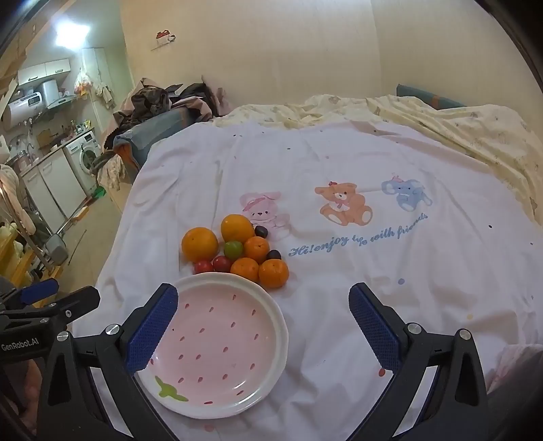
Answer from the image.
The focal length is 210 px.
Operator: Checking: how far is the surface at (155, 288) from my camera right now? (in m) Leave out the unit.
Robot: 0.293
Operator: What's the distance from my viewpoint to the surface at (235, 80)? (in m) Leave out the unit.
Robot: 1.289
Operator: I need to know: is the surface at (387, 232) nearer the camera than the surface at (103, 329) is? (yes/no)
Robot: no
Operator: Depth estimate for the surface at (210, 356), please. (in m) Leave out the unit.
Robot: 0.217
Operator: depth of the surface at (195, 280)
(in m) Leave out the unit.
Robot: 0.283
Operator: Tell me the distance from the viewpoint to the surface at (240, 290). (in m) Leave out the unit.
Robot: 0.273
